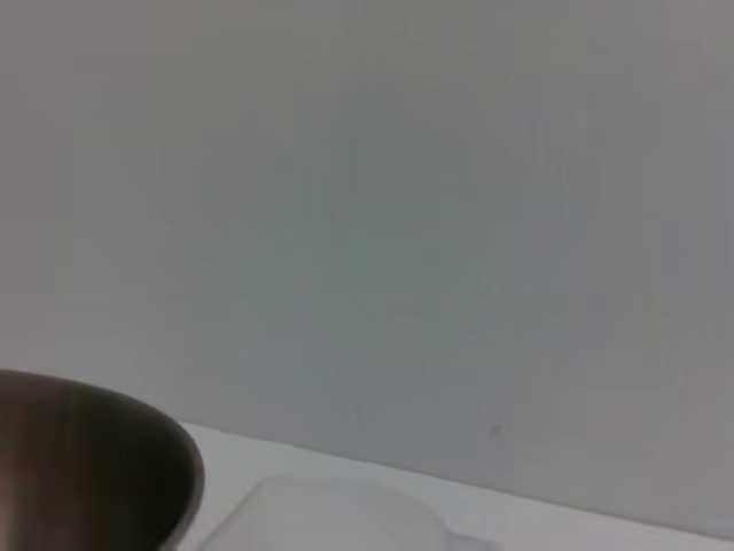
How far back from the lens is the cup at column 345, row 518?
Approximately 36.9 cm

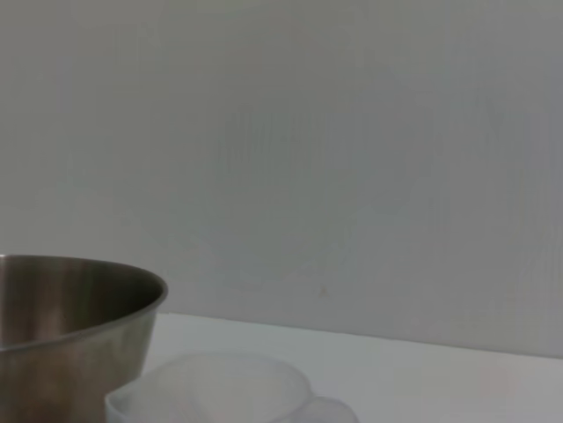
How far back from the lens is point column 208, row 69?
Approximately 50.1 cm

